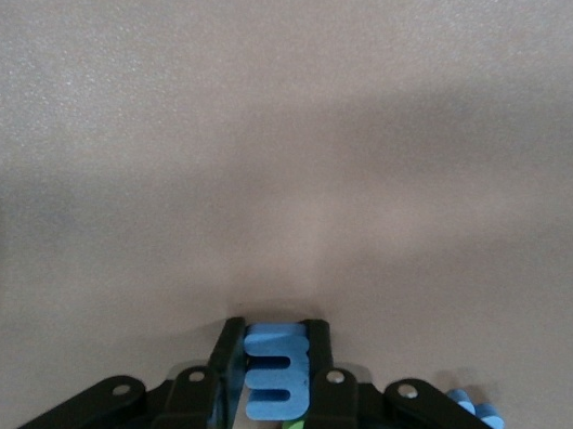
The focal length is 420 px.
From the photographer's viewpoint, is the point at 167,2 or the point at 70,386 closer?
the point at 167,2

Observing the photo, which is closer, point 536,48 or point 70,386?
point 536,48

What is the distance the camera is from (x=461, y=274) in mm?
151

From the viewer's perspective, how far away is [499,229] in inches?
5.77

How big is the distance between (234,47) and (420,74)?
0.201 ft

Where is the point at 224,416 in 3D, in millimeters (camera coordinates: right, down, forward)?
(-18, 60, 127)

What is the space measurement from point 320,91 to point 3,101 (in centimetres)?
10.5

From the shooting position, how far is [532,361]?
0.523 ft

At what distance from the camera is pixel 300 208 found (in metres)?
0.147

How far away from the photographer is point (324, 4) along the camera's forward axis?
0.130 m

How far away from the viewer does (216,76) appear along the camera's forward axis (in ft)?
0.448

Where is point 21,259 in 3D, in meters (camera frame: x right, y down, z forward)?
(-0.095, 0.016, 0.154)

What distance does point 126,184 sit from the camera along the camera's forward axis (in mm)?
146

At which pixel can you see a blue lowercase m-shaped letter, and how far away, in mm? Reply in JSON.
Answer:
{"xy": [276, 373], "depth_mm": 152}

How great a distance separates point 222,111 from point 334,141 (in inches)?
1.52

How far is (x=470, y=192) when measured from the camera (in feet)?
0.472

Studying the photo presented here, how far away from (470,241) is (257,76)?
3.70 inches
